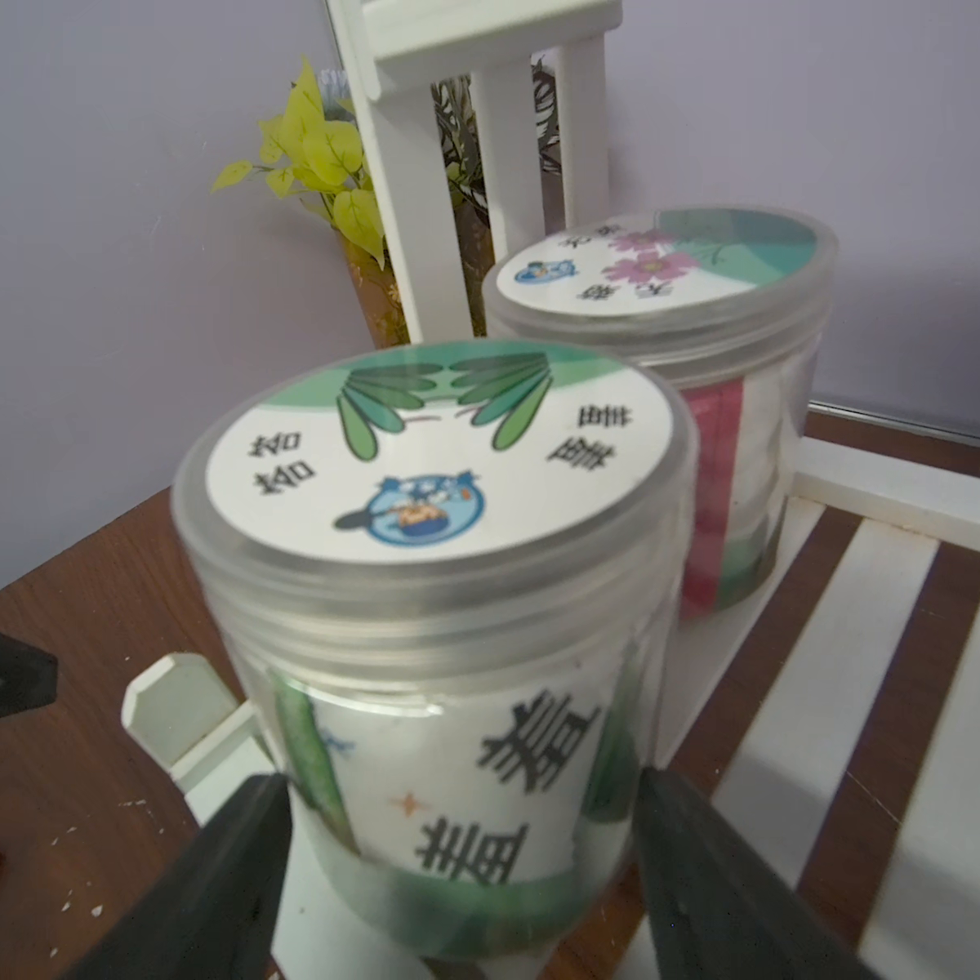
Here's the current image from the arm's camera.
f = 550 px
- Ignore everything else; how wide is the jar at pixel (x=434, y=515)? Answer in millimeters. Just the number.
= 70
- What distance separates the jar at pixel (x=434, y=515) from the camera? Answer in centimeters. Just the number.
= 7.9
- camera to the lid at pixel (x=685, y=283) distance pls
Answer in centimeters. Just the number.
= 12.7
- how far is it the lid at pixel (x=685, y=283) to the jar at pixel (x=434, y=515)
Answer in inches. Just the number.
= 3.5
